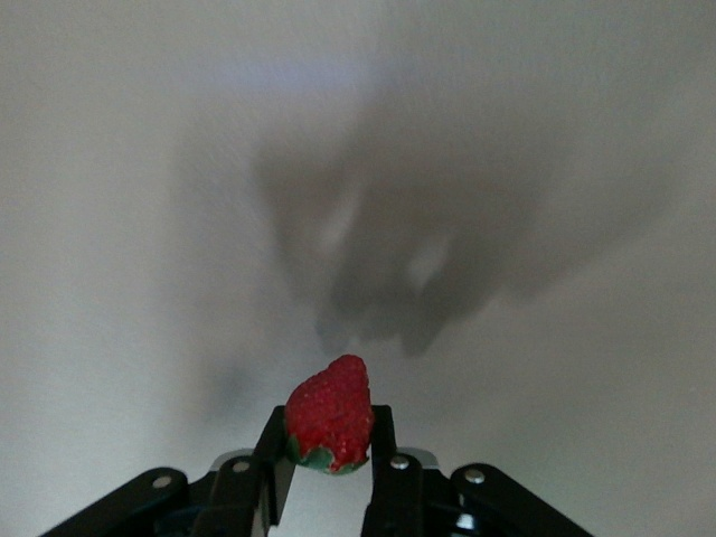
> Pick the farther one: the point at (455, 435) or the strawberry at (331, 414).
The point at (455, 435) lies farther out.
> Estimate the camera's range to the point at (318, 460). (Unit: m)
That's 0.127 metres.
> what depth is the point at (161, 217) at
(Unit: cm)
It's roughly 15.9 centimetres from the lens.
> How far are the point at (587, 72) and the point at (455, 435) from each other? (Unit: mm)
About 161 millimetres, straight-line.
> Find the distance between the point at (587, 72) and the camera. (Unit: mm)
The camera is 130 millimetres from the point at (587, 72).
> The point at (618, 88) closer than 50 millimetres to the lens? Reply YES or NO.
NO.
